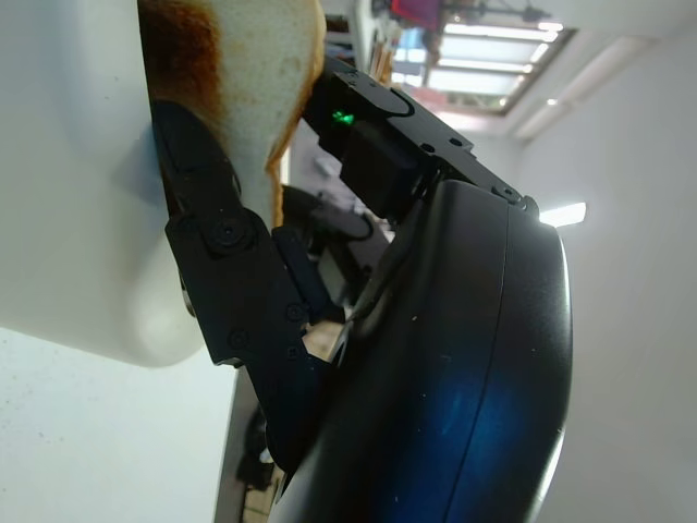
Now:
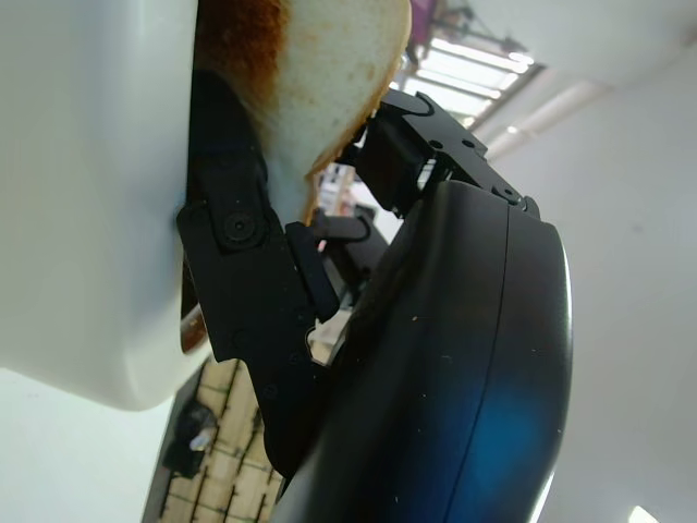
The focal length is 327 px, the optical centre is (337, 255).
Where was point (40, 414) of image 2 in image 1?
[100, 416]
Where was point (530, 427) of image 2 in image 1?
on the gripper
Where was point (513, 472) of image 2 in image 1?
on the gripper
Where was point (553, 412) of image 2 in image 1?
on the gripper
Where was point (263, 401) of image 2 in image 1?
on the gripper
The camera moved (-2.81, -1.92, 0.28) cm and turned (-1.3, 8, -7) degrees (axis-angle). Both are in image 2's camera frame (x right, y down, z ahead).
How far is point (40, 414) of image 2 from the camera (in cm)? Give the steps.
In image 1: (100, 416)
Lens distortion: too large to triangulate
Depth by eye ≈ 25.5 cm
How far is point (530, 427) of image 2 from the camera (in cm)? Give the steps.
In image 1: it moves with the camera, so can't triangulate
Depth by eye ≈ 5.6 cm
